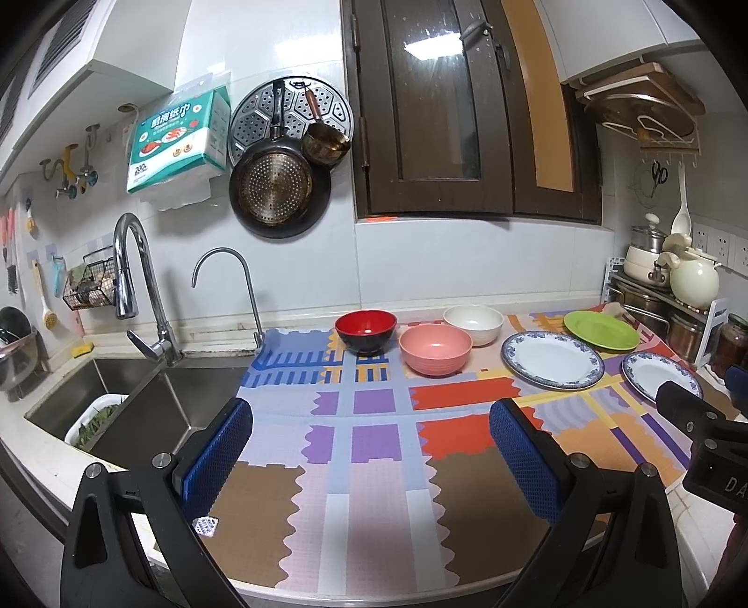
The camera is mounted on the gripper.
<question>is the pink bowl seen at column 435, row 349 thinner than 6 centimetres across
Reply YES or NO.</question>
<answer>NO</answer>
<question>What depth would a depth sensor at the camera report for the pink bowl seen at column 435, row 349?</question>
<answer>50.5 centimetres.</answer>
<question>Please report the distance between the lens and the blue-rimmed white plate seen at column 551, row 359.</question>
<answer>Somewhere near 45.9 centimetres.</answer>
